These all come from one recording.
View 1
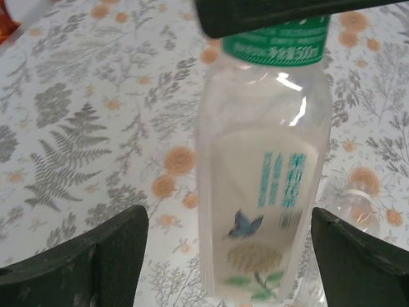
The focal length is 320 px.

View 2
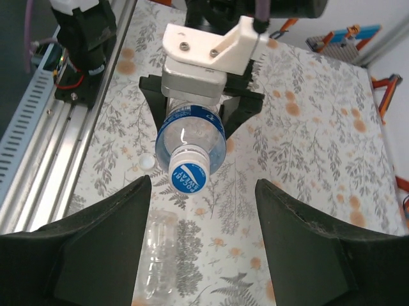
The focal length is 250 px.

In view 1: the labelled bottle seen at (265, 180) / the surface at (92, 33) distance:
0.485 m
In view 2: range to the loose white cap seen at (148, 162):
0.469 m
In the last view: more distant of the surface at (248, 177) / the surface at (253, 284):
the surface at (248, 177)
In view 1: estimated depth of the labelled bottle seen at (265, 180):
0.134 m
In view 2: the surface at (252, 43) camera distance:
0.143 m
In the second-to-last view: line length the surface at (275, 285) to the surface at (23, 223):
0.338 m
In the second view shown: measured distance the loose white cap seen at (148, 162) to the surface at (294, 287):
0.408 m
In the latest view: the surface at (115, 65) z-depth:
0.542 m
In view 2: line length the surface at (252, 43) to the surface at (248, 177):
0.396 m
